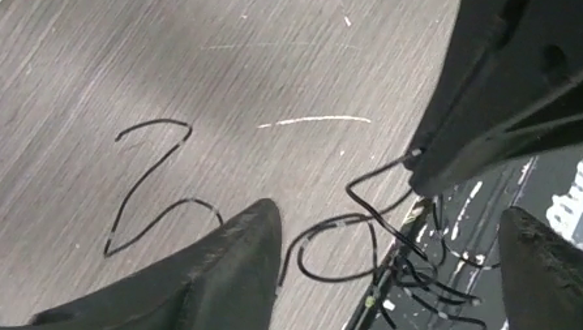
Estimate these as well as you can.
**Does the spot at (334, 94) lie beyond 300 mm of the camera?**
yes

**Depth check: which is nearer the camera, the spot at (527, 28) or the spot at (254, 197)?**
spot at (527, 28)

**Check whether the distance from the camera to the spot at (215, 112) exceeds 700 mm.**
no

